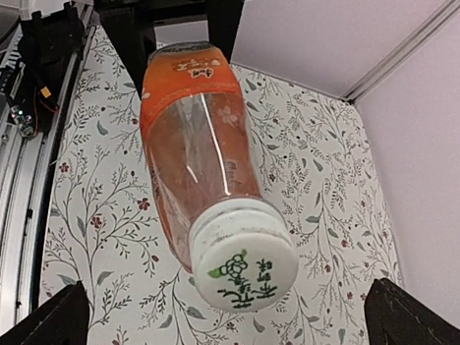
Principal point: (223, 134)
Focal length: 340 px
Report the 3D vector pointing from the gripper's fingertips to the bottle. Axes: x right, y up, z backward. Units: inches.

(0.0, 1.0, 0.4)

In the camera frame (x right, y up, z backward), what are the coordinates of the orange label if the origin is placed at the point where the gripper's fingertips meet? Use inches.

(-0.7, 3.0, -1.5)

